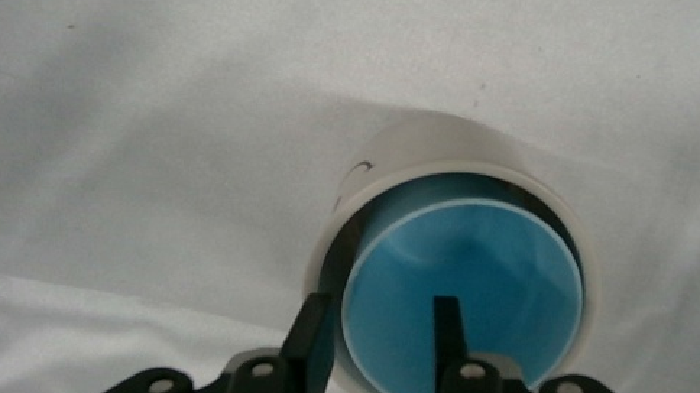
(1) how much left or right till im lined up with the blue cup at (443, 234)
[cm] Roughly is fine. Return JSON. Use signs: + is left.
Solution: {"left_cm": -2}
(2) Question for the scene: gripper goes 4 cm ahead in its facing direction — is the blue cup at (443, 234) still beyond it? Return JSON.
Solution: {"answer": true}
